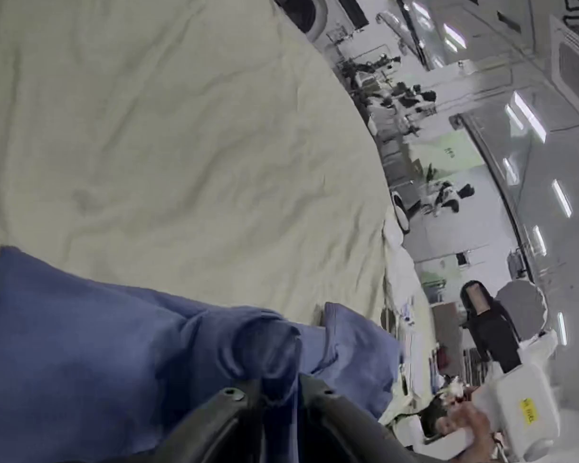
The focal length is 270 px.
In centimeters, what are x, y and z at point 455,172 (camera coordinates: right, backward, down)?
(311.5, -445.9, -117.5)

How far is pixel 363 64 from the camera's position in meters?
5.912

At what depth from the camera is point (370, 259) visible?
55.8 cm

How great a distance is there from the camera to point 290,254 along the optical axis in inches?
12.02

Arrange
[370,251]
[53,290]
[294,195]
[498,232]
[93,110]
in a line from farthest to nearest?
1. [498,232]
2. [370,251]
3. [294,195]
4. [93,110]
5. [53,290]

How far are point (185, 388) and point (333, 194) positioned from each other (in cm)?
41.0

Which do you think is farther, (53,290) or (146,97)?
(146,97)

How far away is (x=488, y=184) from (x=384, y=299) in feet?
19.884

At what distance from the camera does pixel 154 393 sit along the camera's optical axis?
111mm

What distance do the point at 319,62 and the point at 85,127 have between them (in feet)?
2.834

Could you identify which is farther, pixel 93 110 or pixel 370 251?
pixel 370 251

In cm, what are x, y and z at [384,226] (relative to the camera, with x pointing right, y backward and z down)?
(27.6, -75.8, -1.7)

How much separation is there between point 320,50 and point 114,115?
5.057 ft

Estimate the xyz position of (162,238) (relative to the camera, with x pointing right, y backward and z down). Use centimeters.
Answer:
(-8.5, -16.8, 0.3)

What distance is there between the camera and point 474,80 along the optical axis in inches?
196.97

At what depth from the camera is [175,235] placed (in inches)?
7.03

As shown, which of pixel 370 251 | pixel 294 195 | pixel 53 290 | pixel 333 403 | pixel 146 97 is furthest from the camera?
pixel 370 251

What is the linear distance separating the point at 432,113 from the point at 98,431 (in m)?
7.768

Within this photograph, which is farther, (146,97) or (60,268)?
(146,97)

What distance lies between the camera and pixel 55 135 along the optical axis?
114 millimetres

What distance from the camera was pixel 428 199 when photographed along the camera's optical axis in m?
3.913

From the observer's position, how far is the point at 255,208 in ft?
0.890

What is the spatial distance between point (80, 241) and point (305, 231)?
0.870 ft
